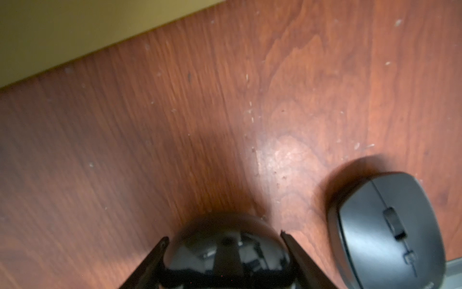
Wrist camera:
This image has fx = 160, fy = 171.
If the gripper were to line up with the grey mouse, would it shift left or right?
right
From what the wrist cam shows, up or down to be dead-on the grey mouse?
up
